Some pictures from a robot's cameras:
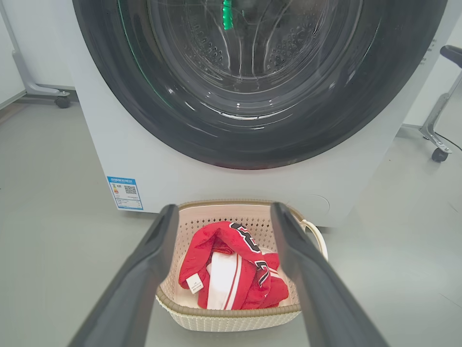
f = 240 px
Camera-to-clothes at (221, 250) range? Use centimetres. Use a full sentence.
From the viewpoint of this photo, the clothes at (221, 250) are 44.7 cm away.

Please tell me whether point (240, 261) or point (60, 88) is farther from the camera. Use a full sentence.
When point (240, 261) and point (60, 88) are compared by camera distance, the farther is point (60, 88).

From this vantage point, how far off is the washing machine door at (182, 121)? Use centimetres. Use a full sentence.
The washing machine door at (182, 121) is at a depth of 42.4 cm.

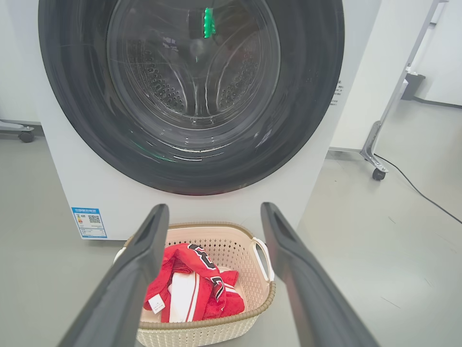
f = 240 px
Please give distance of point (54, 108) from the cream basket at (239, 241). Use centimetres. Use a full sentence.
The cream basket at (239, 241) lies at a distance from point (54, 108) of about 46.2 cm.

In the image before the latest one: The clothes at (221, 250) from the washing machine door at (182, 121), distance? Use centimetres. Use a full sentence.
The washing machine door at (182, 121) lies at a distance from the clothes at (221, 250) of about 25.4 cm.

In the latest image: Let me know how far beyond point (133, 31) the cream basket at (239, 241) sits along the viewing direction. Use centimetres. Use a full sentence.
The front-to-back separation from point (133, 31) back to the cream basket at (239, 241) is 16.0 cm.

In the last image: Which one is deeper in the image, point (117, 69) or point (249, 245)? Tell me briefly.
For point (249, 245) versus point (117, 69), the deeper object is point (249, 245).

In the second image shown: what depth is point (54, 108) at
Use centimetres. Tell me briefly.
Looking through the camera, point (54, 108) is about 40.4 cm away.

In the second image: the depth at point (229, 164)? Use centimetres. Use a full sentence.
The estimated depth of point (229, 164) from the camera is 49.3 cm.

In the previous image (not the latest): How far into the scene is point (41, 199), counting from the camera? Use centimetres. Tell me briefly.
Measured from the camera, point (41, 199) is 57.7 cm away.

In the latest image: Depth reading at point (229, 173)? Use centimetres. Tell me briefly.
Measured from the camera, point (229, 173) is 49.6 cm away.

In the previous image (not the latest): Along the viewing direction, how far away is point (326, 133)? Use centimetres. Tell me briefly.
The camera sees point (326, 133) at a depth of 40.4 cm.

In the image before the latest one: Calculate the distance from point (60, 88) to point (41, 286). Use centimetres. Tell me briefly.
The distance separating point (60, 88) and point (41, 286) is roughly 90.7 cm.

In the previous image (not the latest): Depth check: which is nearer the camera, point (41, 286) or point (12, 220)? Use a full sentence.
The nearer to the camera, of point (41, 286) and point (12, 220), is point (41, 286).

